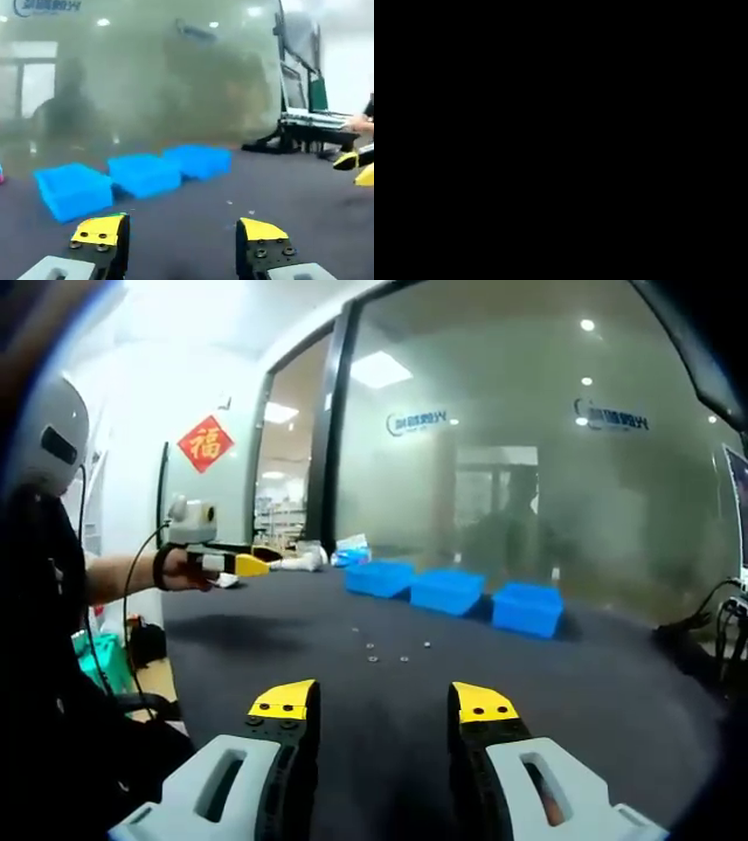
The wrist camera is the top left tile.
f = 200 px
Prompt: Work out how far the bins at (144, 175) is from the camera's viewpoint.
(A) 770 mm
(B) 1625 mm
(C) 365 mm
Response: (C)

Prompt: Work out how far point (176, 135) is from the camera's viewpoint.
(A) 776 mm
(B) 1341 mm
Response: (A)

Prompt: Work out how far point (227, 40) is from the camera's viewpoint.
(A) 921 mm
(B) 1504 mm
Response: (A)

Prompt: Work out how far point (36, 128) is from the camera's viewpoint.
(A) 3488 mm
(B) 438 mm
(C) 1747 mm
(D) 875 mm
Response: (B)

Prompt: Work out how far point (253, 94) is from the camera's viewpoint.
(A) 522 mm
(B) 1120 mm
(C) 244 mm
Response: (B)

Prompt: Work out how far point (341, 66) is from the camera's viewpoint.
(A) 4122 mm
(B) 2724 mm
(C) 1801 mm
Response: (C)

